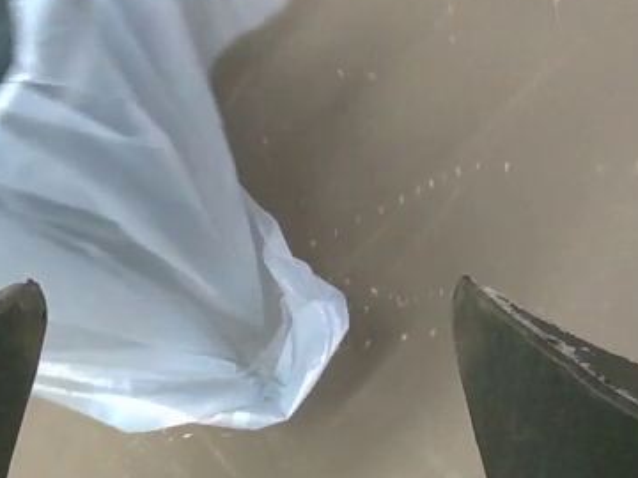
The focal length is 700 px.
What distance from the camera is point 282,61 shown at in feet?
1.44

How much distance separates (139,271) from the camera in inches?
9.98

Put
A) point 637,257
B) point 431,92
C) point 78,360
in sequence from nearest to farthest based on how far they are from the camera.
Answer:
point 78,360
point 637,257
point 431,92

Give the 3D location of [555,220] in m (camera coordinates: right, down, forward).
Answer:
(0.133, -0.011, 0.404)

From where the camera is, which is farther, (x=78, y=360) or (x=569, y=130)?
(x=569, y=130)

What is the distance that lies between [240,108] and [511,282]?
193mm

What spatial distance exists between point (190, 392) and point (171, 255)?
0.09m

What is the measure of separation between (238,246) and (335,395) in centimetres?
13.7

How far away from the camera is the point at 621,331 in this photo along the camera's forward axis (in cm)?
38.9

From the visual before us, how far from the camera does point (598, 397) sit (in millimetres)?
92

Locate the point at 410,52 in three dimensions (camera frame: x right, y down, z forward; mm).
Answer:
(56, -116, 432)

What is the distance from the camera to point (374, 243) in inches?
16.18

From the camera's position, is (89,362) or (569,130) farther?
(569,130)

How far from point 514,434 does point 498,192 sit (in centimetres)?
30.5

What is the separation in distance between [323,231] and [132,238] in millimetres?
188

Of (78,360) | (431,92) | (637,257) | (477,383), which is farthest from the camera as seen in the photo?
(431,92)

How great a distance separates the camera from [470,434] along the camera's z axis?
1.269ft

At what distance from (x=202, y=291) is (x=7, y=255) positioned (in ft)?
0.30

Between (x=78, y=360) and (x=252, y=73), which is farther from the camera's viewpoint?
(x=252, y=73)

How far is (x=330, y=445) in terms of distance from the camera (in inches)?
15.45

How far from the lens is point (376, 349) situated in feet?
1.31

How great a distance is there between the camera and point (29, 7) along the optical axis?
189mm

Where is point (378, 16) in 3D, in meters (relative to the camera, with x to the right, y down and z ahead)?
(0.037, -0.141, 0.438)
